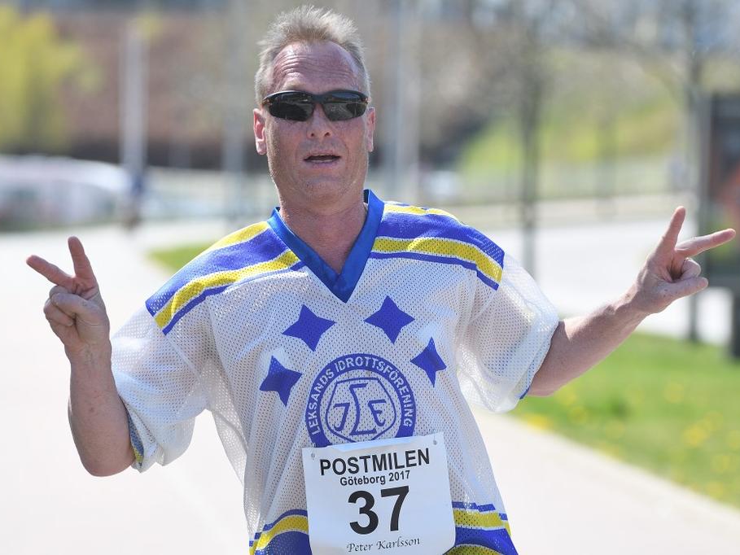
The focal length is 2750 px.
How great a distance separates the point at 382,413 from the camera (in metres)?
6.22

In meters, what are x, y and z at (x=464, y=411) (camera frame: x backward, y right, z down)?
(-6.48, 0.22, 0.32)

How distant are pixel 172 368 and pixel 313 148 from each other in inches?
24.7

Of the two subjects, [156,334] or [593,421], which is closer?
[156,334]

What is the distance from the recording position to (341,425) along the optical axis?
6.19 meters

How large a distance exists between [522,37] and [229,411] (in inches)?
1286

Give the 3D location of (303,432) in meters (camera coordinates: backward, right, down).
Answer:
(-6.20, -0.15, 0.35)

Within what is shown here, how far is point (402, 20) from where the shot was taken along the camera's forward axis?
133ft

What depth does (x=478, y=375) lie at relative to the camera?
704 cm

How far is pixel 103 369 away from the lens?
20.3ft

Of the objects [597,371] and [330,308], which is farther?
[597,371]

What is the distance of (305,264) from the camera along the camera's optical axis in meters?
6.41

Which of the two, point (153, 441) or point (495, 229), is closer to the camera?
point (153, 441)

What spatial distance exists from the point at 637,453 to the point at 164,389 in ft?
36.0

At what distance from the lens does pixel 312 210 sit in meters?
6.48

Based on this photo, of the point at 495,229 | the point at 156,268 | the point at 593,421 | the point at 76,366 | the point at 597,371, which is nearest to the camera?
the point at 76,366

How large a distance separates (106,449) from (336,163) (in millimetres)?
852

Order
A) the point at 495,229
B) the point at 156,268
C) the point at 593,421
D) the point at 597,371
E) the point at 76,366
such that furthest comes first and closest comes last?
the point at 495,229 > the point at 156,268 > the point at 597,371 > the point at 593,421 > the point at 76,366

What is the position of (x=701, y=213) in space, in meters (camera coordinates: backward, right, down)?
(-27.86, 3.35, -0.65)

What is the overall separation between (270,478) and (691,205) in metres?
42.1

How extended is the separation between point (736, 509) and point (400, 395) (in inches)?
325

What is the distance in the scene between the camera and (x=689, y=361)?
27.0 metres

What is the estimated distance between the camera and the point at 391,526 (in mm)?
6289
